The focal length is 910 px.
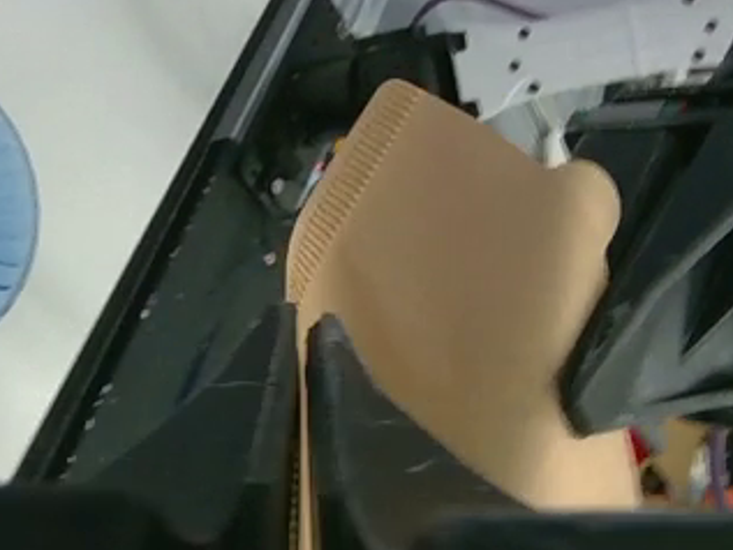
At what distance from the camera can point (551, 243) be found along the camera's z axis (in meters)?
0.178

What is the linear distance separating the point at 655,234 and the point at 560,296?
0.028 meters

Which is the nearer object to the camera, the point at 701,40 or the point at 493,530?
the point at 493,530

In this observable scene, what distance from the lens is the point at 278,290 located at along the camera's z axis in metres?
0.674

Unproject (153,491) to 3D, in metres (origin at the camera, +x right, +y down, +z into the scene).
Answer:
(-0.018, 0.018, 0.076)

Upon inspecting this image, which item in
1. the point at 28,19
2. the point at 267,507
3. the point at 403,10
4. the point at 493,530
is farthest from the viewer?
the point at 403,10

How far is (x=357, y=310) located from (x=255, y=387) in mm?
69

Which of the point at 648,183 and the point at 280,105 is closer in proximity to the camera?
the point at 648,183

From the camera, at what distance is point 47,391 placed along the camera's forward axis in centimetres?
49.8

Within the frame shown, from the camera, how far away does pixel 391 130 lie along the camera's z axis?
18.7 centimetres

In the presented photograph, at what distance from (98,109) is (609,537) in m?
0.537

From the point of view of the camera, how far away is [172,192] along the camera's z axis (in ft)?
1.941

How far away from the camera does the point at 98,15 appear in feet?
1.746

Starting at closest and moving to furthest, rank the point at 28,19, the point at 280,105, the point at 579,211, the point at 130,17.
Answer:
the point at 579,211 < the point at 28,19 < the point at 130,17 < the point at 280,105

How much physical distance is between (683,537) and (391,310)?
0.458 ft

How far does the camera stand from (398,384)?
0.556ft

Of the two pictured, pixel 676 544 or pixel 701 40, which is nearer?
pixel 676 544

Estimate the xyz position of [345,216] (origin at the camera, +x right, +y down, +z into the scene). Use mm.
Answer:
(-4, -12, 180)

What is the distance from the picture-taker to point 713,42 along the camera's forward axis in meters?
0.564

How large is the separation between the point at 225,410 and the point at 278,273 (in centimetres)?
57.7

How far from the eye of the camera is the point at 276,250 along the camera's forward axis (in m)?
0.674

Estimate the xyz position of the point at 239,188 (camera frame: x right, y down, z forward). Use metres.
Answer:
(-0.092, -0.062, 0.640)

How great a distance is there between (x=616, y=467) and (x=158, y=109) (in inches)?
18.08
